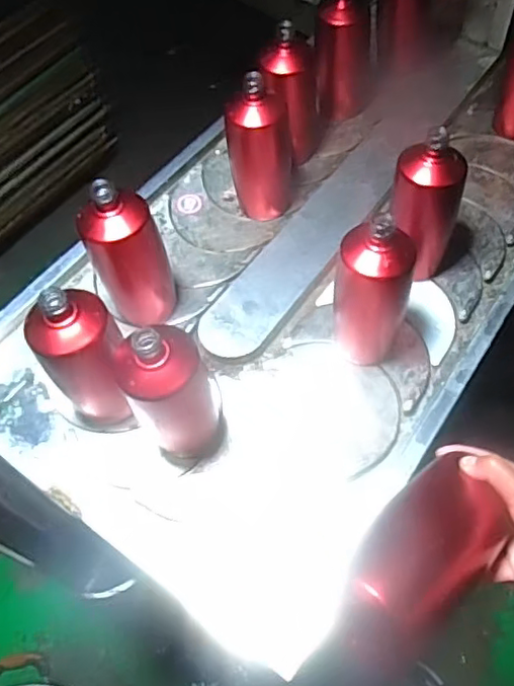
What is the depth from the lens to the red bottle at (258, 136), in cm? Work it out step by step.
Opposite edges: (247, 72), (270, 220)
Actual size across the view ≈ 19.9 cm
Size in the image = sqrt((270 - 247)^2 + (220 - 72)^2) = 150 px
Focal length ≈ 620 px
Distance = focal length * actual size / size in the image = 620 * 19.9 / 150 = 82.3 cm
